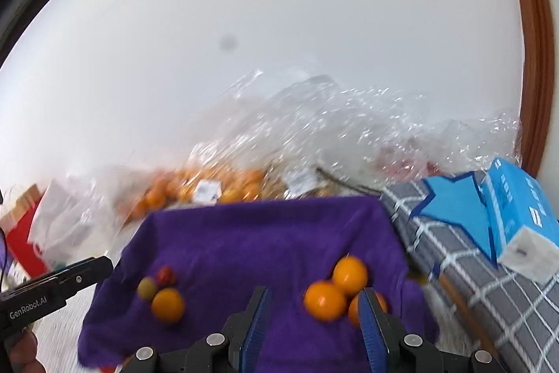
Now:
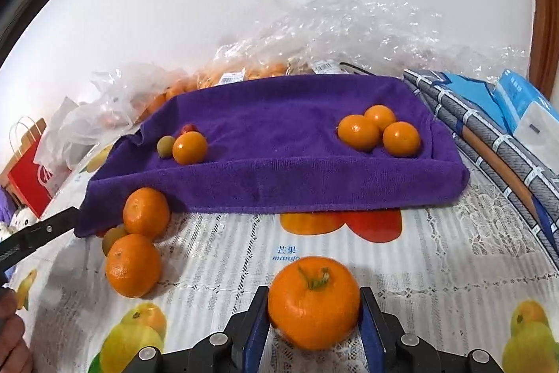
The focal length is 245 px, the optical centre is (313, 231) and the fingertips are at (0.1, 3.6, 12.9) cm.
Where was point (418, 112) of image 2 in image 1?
[392, 262]
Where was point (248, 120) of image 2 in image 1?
[222, 258]
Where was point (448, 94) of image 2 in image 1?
[428, 231]
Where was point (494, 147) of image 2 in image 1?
[469, 305]
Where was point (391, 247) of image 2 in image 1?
out of view
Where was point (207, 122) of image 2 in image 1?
[183, 254]
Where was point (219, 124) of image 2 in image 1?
[195, 260]
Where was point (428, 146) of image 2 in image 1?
[395, 314]
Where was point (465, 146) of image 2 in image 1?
[441, 290]
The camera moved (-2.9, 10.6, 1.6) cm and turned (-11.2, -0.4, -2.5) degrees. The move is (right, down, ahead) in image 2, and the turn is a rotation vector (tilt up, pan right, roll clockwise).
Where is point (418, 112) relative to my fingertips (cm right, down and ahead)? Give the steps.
Same point in image 1: (392, 262)
Lens distortion: too large to triangulate
Estimated depth ≈ 20.5 cm
Right of the camera ≈ 10.4 cm
Down from the camera ≈ -11.8 cm
Offset = (right, down, depth) - fingertips = (10.4, -11.8, 20.5) - (0.1, 3.6, 12.9) = (10.3, -15.4, 7.6) cm
Between the fingers? no
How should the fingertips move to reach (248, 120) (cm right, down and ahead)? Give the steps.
Same point in image 1: (222, 258)
Lens distortion: too large to triangulate
Estimated depth ≈ 26.2 cm
Right of the camera ≈ -7.8 cm
Down from the camera ≈ -13.3 cm
Offset = (right, down, depth) - fingertips = (-7.8, -13.3, 26.2) - (0.1, 3.6, 12.9) = (-7.9, -16.9, 13.3) cm
Between the fingers? no
